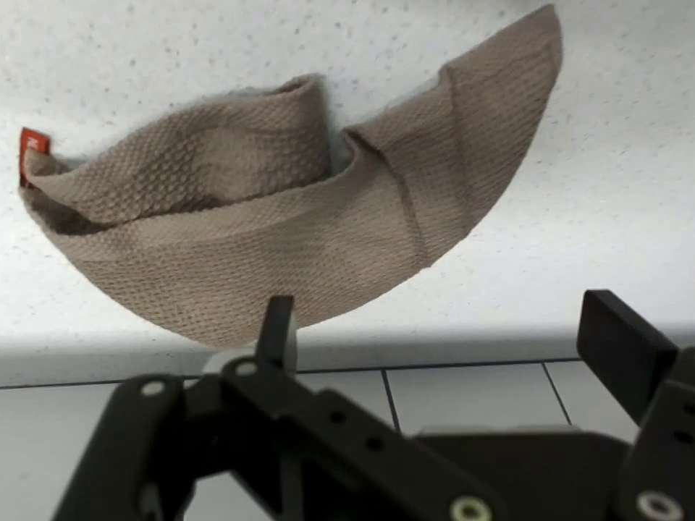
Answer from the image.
nearer the camera? the spot at (173, 357) or the spot at (221, 184) Answer: the spot at (221, 184)
Find the cloth and give the pixel. Answer: (218, 268)
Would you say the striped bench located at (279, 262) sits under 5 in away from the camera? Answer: not in this picture
Using depth, how far is the spot at (686, 296) from the spot at (563, 328)? No need to be exact. Answer: about 5 in
